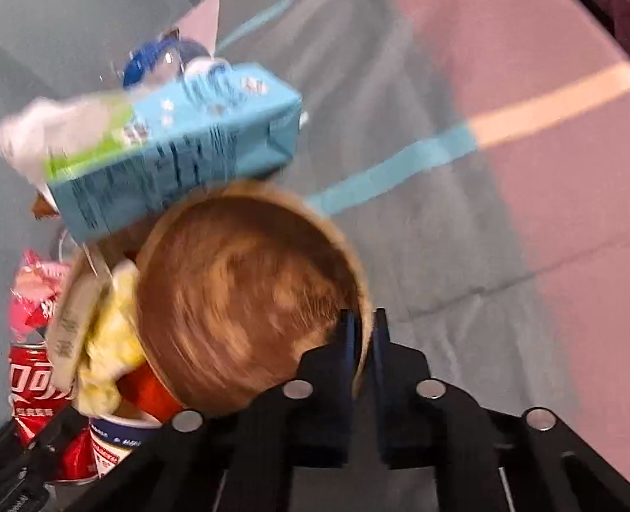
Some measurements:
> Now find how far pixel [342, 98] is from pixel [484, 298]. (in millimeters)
122 millimeters.
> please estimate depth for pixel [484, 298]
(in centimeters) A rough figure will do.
11 centimeters.
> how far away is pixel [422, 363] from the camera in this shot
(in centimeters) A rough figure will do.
9 centimeters.
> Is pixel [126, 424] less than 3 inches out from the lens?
No.
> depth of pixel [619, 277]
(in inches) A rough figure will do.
3 inches.
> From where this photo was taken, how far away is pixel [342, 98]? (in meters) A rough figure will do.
0.17 meters.
